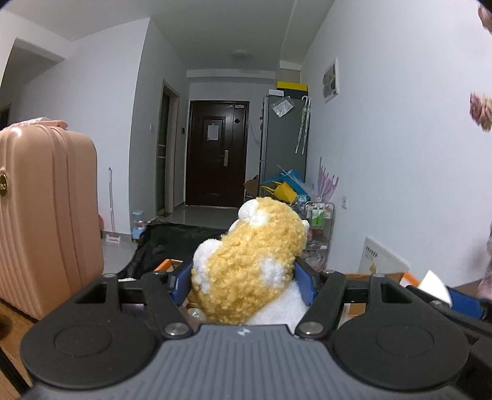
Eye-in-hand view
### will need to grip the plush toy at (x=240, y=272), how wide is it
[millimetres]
49

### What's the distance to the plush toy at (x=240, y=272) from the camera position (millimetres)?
115

